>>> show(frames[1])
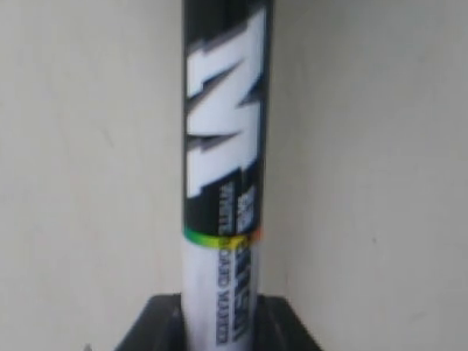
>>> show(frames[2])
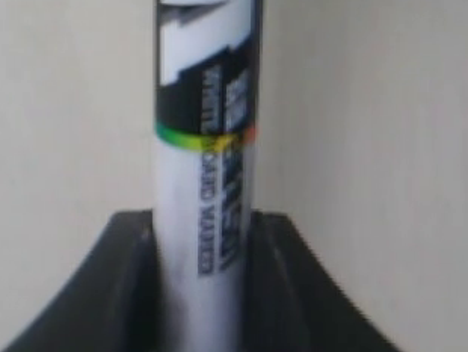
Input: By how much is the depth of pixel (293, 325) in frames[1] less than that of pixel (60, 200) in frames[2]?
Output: 1.8 inches
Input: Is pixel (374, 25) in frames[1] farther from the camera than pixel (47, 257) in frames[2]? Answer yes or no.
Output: No
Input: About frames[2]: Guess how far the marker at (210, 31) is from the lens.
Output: 3.4 inches
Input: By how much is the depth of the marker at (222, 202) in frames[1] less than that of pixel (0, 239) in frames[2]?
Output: 2.4 inches
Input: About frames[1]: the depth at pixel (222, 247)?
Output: 3.7 inches
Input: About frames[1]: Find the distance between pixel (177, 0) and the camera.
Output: 4.7 inches
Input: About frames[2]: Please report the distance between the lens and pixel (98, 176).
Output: 5.7 inches
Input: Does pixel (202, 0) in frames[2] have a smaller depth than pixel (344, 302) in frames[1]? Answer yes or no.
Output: Yes
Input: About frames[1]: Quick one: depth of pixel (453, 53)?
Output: 5.0 inches
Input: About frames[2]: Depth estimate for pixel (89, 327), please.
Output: 3.3 inches
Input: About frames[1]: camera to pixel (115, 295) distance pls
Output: 6.1 inches
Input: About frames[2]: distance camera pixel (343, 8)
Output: 4.9 inches
